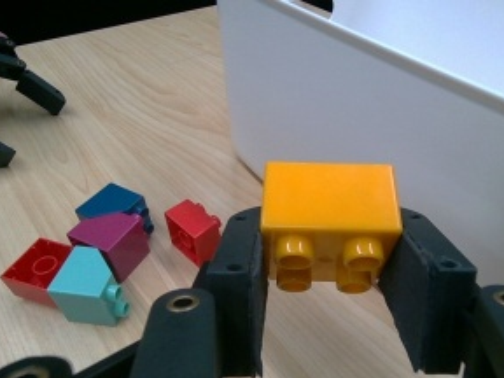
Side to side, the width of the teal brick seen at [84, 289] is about thirty-four millimetres.
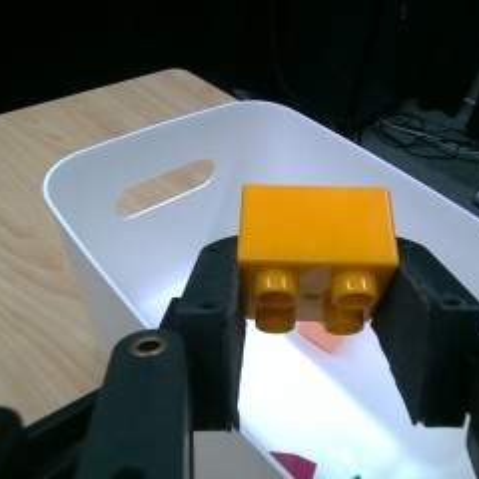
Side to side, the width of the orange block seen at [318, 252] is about thirty-two millimetres.
